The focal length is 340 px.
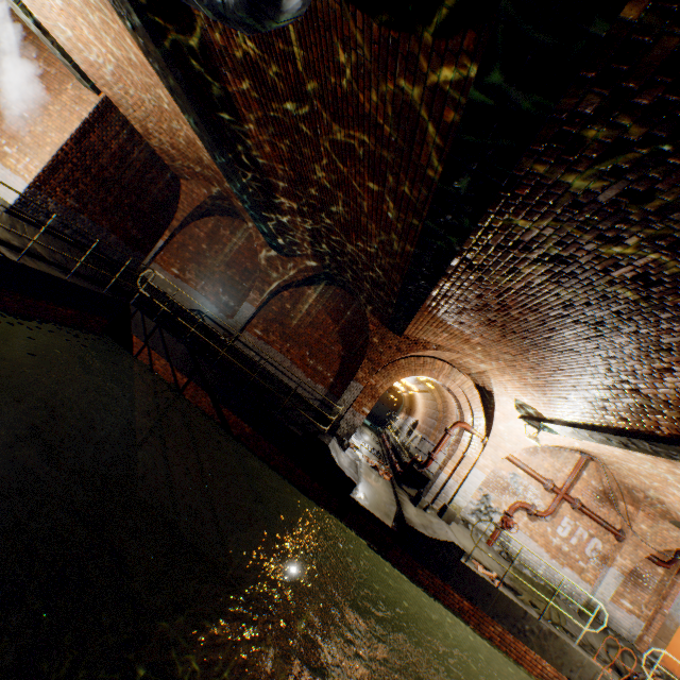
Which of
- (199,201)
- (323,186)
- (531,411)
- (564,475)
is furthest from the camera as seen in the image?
(199,201)

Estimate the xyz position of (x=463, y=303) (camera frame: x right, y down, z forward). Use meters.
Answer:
(2.33, -0.69, 6.41)

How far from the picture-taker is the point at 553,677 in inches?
341

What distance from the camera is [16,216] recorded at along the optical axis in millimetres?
8812

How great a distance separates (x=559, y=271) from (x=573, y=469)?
10218mm

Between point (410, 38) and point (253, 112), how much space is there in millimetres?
3558

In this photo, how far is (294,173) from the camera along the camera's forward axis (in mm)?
6582

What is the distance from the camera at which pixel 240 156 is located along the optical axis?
6898 millimetres

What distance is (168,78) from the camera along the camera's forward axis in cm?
531

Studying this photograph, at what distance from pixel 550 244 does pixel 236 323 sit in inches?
433

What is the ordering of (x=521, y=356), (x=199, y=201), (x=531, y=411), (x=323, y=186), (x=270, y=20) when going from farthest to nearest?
(x=199, y=201) > (x=531, y=411) > (x=521, y=356) > (x=323, y=186) > (x=270, y=20)

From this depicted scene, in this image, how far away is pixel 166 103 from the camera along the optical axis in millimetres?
7684

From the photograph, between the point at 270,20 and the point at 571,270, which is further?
the point at 571,270

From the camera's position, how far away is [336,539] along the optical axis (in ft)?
31.8

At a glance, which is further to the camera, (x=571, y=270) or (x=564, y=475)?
(x=564, y=475)

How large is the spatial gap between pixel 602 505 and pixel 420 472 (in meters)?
6.11

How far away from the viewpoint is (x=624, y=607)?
35.1ft

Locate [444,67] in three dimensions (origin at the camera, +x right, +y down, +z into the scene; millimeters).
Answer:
(803, -2090, 2607)

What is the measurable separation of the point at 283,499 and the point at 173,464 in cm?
346

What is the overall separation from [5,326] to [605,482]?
17.7 meters

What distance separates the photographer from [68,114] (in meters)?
8.94

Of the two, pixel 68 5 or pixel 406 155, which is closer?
pixel 406 155

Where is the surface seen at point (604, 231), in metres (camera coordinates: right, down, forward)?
(2.46, -1.02, 3.17)
